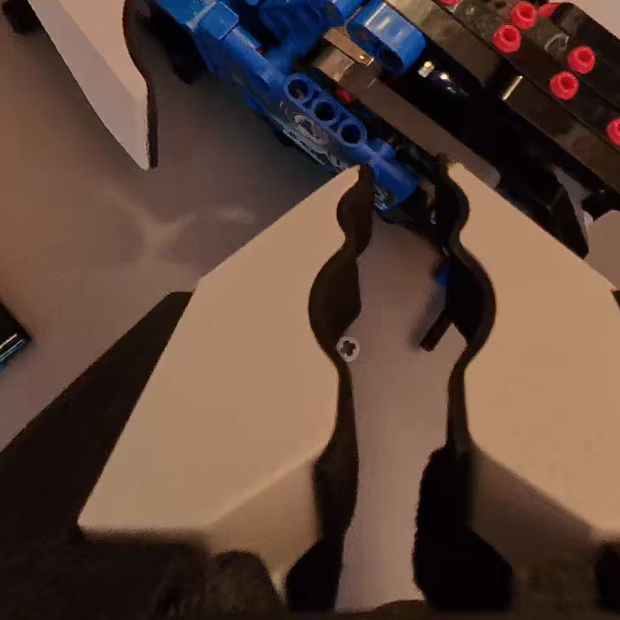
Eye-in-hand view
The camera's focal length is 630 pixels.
Query: distance camera point column 556, row 64
Result: approximately 12.3 centimetres
Query: Determine whether point column 373, row 23 is positioned at a distance of less than 5.5 centimetres from the camera. Return a boolean.
Result: false
Query: Find the distance between point column 574, row 341 and point column 224, row 46.
Result: approximately 11.1 centimetres
